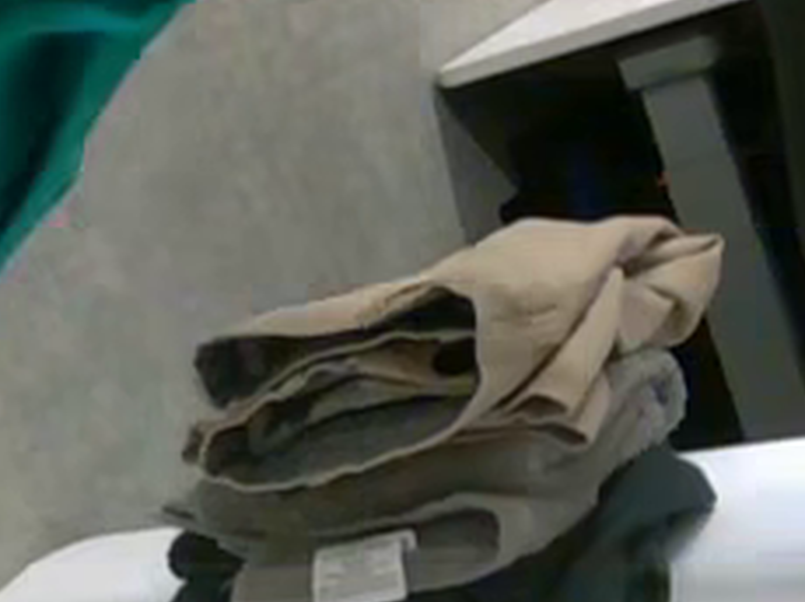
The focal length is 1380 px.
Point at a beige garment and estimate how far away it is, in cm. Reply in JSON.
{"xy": [551, 302], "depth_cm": 58.8}
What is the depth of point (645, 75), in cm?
165.2
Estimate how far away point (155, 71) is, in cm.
124.7
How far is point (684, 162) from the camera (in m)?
1.648
